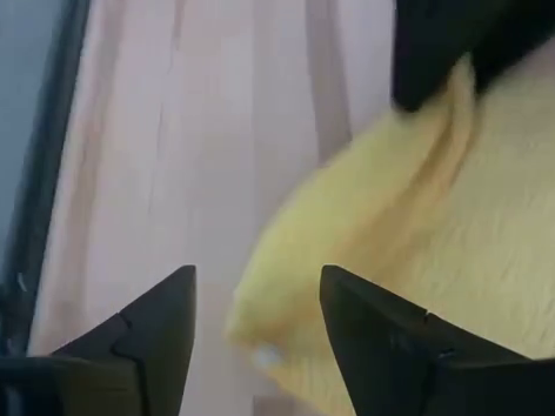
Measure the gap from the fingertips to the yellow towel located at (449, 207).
The yellow towel located at (449, 207) is located 9.5 cm from the end effector's fingertips.
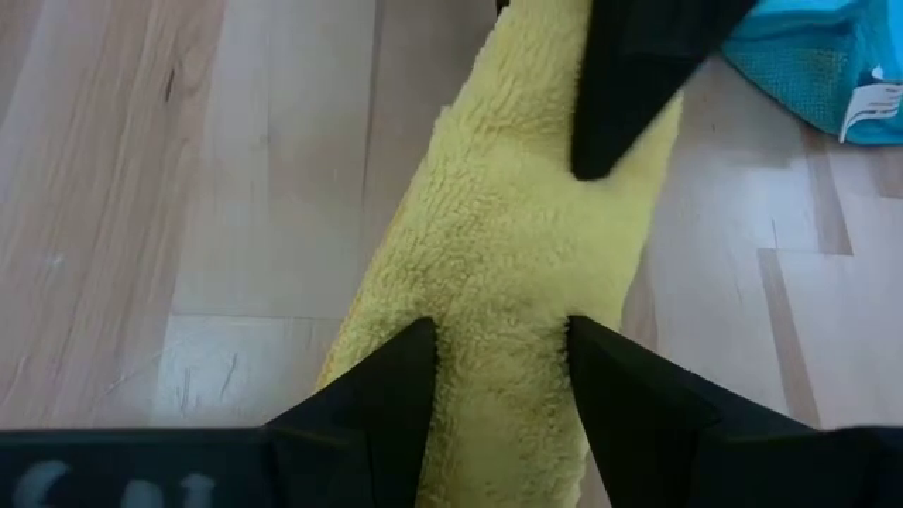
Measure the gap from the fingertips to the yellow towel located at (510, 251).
The yellow towel located at (510, 251) is located 2.2 cm from the end effector's fingertips.
